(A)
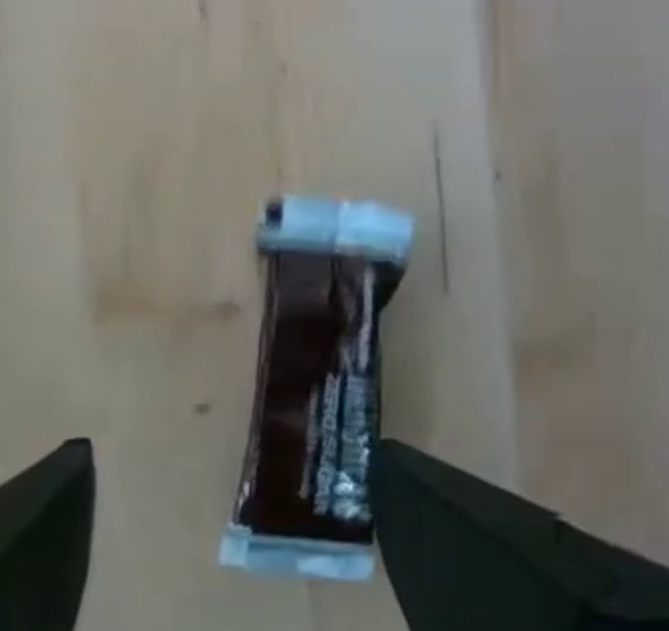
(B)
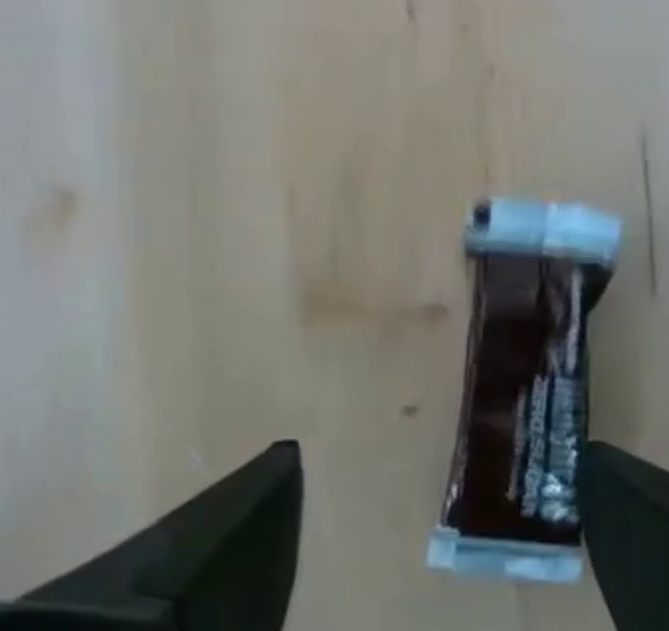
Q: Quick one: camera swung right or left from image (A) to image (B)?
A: left
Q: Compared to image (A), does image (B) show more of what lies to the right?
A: no
